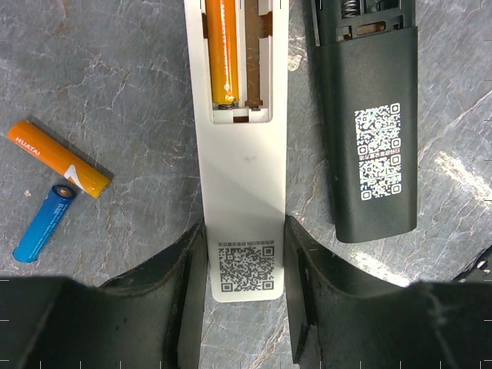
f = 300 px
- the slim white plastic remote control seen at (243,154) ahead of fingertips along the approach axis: 0.2 inches.
